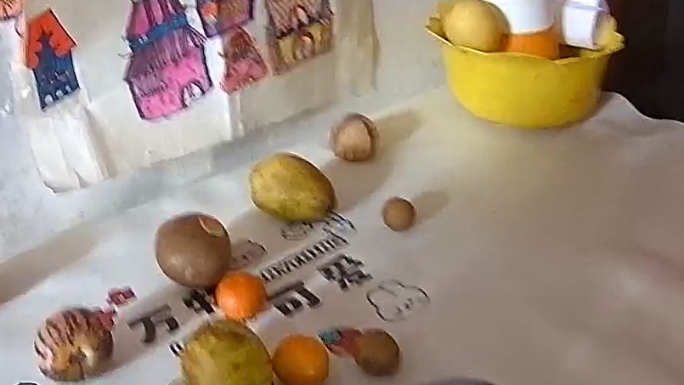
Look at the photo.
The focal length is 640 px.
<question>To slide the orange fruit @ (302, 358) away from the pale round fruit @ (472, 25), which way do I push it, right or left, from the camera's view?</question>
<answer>Left</answer>
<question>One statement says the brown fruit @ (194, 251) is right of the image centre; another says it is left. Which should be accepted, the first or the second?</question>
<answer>The second</answer>
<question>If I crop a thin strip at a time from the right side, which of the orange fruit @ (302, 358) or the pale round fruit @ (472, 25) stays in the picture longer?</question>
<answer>The orange fruit</answer>
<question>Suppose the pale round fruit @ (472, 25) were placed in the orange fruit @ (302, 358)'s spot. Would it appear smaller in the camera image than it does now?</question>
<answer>No</answer>
